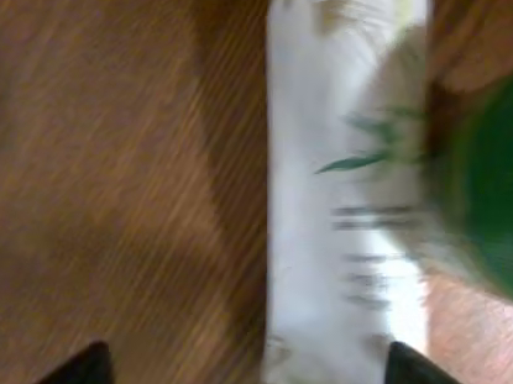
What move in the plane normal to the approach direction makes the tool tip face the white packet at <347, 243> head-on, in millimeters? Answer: Right 30 mm, then up 16 mm
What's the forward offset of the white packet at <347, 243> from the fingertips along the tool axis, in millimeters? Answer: Roughly 30 mm
